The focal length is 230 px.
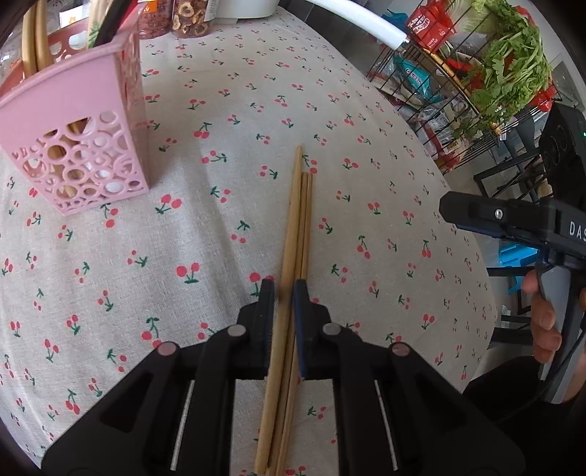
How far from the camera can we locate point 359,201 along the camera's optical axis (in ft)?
0.573

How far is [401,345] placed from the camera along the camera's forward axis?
2.61 inches

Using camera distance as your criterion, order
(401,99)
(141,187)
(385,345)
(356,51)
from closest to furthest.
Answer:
(141,187) < (385,345) < (401,99) < (356,51)

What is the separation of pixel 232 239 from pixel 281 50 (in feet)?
0.884

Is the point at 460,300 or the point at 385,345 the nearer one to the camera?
the point at 385,345

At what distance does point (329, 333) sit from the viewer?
0.249 ft

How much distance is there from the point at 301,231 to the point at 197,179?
0.250 feet

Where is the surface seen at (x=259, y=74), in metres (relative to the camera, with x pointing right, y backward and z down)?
(-0.025, -0.197, -0.165)

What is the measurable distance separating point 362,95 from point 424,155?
4.54 inches

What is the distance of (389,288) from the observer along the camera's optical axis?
15.4cm

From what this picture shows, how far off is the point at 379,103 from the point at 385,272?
0.235m

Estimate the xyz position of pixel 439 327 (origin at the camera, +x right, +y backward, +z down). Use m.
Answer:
(0.141, -0.153, 0.087)

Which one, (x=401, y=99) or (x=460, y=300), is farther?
(x=401, y=99)

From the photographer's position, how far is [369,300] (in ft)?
0.476

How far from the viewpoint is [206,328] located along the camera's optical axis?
10.8 cm

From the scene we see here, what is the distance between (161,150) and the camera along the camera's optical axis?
13.5 cm

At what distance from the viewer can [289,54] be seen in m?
0.234

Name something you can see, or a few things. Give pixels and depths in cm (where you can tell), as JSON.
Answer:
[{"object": "pink perforated utensil holder", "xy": [79, 139]}, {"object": "cherry-print tablecloth", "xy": [205, 256], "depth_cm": 12.2}]
